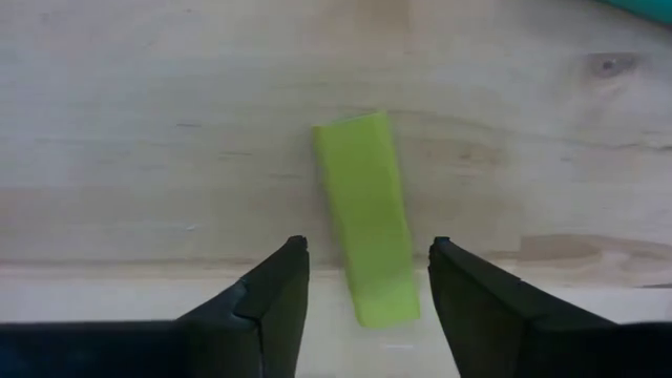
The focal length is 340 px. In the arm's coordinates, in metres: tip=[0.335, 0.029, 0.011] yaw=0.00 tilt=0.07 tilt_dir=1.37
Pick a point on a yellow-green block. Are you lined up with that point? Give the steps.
Yellow-green block: at (353, 141)
Where the gripper would land: (368, 242)
Gap right in the picture: about -0.005 m
Gap up in the picture: about 0.035 m
Picture right, in the arm's axes = (cos(yaw), sin(yaw)) = (cos(0.00), sin(0.00)) = (1.000, 0.000)
Picture up, in the arm's axes = (-sin(yaw), cos(yaw)) = (0.000, 1.000)
Move = gap right * picture right + gap up * picture up = -0.005 * (1.000, 0.000) + 0.035 * (0.000, 1.000) = (-0.005, 0.035) m
New position = tip + move = (0.335, 0.029) + (-0.005, 0.035) = (0.330, 0.064) m
Length of the move = sqrt((-0.005)^2 + 0.035^2) = 0.035 m
Lined up (within 0.02 m)? 0.035 >= 0.02, so no
